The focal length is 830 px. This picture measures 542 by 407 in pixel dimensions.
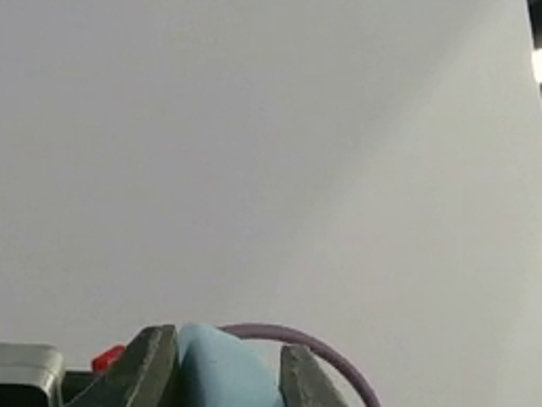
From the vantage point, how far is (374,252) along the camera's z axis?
34.37 inches

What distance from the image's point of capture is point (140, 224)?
2.614 feet

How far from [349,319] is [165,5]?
1.197ft

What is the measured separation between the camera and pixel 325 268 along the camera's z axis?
85.4 centimetres

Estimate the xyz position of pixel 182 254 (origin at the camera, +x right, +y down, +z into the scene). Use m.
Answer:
(-0.086, 0.050, 0.808)

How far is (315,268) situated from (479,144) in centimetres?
23.6

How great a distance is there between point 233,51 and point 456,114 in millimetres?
257

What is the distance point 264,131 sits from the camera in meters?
0.843

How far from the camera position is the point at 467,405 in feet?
2.937

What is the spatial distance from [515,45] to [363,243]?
0.290 meters

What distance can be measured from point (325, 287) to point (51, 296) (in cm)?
27.5

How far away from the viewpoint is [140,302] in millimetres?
791

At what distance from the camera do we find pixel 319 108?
0.864m

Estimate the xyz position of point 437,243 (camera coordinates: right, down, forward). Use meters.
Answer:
(0.179, 0.044, 0.897)

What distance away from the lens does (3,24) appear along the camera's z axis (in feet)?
2.527

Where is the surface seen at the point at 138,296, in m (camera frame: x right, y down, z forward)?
(-0.128, 0.090, 0.791)

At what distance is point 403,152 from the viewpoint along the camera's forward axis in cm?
89.1
